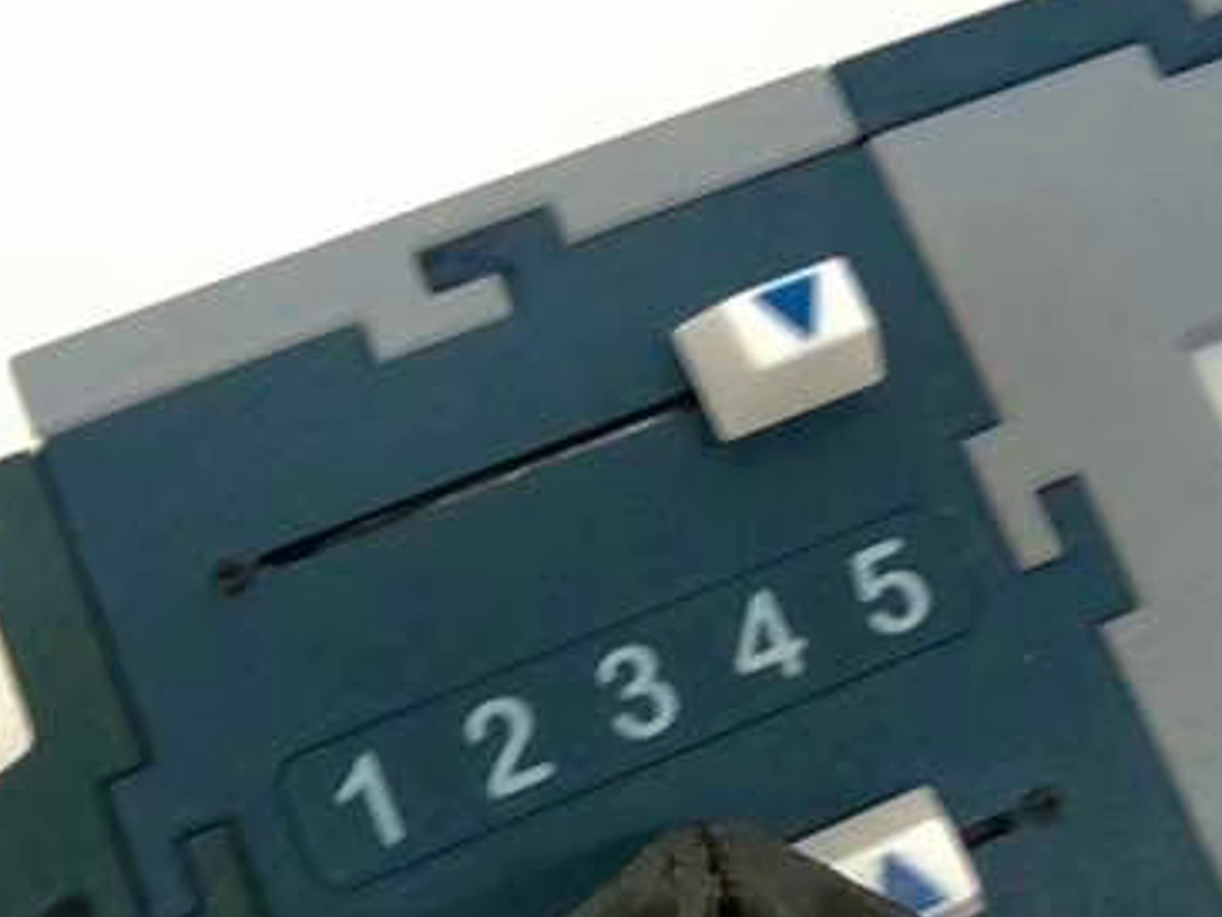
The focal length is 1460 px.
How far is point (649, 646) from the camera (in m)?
0.155
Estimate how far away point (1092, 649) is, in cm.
15.9
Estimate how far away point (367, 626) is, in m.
0.154
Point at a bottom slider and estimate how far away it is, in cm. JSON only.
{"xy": [918, 868], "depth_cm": 14.5}
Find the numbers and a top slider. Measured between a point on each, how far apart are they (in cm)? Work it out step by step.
Numbers: at (632, 696), depth ~ 15.4 cm
Top slider: at (783, 351), depth ~ 14.7 cm
Offset in the image plane ~ 3.8 cm
Depth offset = 15.4 - 14.7 = 0.7 cm
Distance = sqrt(offset in the image plane**2 + depth offset**2) = sqrt(3.8**2 + 0.7**2) = 3.9 cm
